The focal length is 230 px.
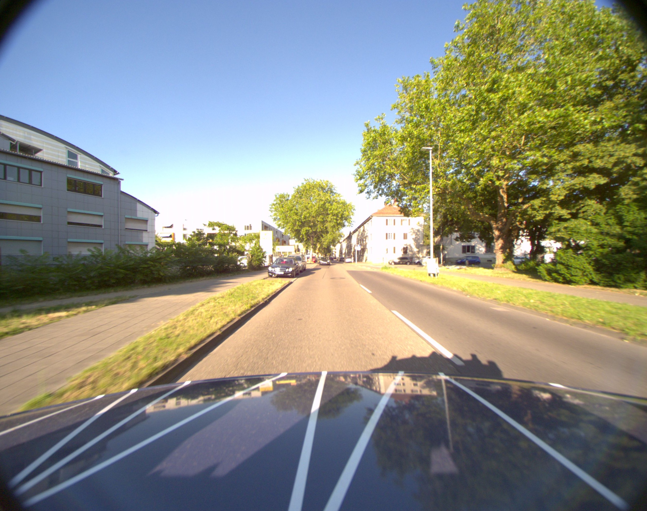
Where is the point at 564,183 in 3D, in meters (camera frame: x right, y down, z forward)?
(12.00, -3.72, 11.36)

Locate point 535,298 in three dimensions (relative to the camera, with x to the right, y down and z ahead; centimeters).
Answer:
(751, 142, 808)

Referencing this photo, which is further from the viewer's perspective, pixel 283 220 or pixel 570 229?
pixel 283 220

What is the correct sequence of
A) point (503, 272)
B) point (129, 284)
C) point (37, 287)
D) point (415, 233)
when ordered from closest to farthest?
point (37, 287) → point (129, 284) → point (503, 272) → point (415, 233)

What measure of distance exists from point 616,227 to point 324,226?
38.7 metres

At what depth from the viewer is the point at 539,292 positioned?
33.1ft

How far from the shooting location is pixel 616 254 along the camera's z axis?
10.0m

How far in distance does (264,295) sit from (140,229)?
2906 cm

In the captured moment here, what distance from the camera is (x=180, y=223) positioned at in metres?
70.8

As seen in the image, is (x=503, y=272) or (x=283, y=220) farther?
(x=283, y=220)

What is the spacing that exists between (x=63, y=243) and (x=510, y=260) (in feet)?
134

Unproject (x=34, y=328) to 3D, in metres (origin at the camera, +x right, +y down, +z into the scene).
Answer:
(-6.09, 1.49, 4.76)

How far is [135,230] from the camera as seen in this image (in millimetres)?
28019

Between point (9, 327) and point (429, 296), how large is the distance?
1186 centimetres

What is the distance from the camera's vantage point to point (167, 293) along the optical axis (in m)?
9.25

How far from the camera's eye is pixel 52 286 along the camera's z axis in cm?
809

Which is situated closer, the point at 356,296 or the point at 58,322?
the point at 58,322

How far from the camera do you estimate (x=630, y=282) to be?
368 inches

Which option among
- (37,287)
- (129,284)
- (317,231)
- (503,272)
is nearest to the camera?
(37,287)

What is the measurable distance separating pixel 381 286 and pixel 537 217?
10.6 meters

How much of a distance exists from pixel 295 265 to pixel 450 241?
1539 inches

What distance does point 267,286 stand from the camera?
1102cm

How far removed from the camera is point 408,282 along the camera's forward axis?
14.1 m
